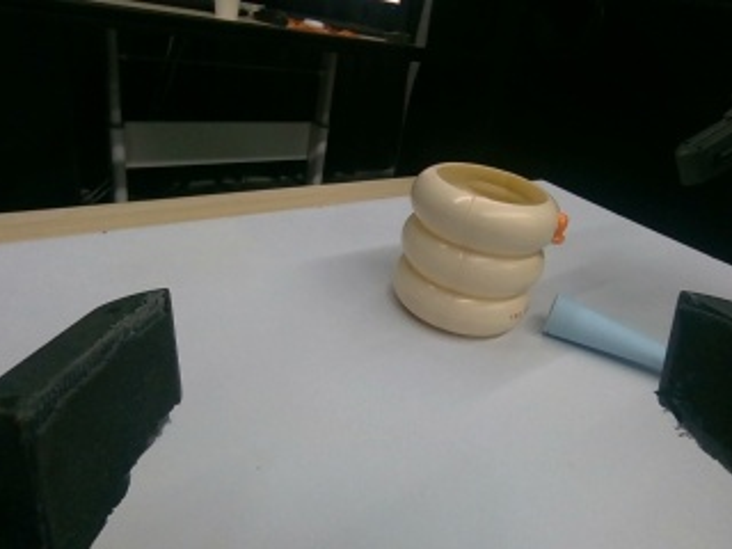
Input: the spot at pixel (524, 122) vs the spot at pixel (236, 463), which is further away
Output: The spot at pixel (524, 122).
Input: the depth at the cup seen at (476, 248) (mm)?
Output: 310 millimetres.
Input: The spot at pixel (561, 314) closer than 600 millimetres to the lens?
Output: Yes.
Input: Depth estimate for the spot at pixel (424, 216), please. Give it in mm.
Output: 323 millimetres.
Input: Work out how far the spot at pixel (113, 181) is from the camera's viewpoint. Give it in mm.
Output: 1541 millimetres.
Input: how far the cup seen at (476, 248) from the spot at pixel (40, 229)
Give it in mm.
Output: 335 millimetres.
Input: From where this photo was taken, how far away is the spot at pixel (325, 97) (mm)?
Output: 1813 millimetres.
